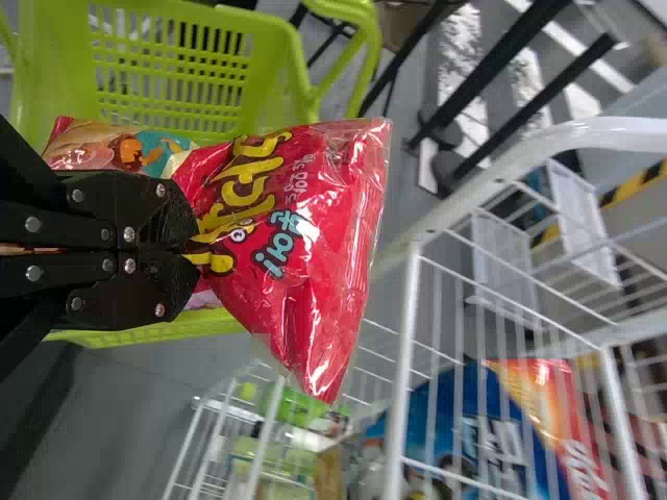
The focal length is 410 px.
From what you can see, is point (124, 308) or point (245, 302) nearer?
point (124, 308)

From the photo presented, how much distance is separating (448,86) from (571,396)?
2.613m

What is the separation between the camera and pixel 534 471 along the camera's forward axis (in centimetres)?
34.4

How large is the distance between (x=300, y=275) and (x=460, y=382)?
22.9 centimetres

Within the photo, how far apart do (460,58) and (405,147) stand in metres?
1.336

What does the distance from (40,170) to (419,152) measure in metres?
2.142

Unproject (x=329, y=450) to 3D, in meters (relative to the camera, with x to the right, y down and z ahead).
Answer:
(-0.010, 0.258, 0.517)

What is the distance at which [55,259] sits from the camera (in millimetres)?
110

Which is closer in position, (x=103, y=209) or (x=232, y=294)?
(x=103, y=209)

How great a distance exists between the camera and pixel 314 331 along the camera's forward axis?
183mm

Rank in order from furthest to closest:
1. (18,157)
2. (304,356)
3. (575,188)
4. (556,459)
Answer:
(575,188)
(556,459)
(304,356)
(18,157)

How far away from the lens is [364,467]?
43.7 cm

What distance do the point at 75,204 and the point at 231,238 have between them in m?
0.077

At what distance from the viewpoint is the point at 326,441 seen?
730 mm

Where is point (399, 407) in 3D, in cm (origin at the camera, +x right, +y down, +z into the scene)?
(4.1, 10.7, 27.3)

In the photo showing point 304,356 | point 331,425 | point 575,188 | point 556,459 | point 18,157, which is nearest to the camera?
point 18,157

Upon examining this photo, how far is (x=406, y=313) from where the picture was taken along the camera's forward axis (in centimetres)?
32.2

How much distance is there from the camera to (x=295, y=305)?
18.5 cm

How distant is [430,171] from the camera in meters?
2.100

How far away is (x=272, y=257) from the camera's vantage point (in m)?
0.186

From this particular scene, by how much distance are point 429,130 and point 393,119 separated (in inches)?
9.28

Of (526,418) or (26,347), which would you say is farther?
(526,418)

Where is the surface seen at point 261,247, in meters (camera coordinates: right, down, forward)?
(-0.035, 0.000, 0.188)
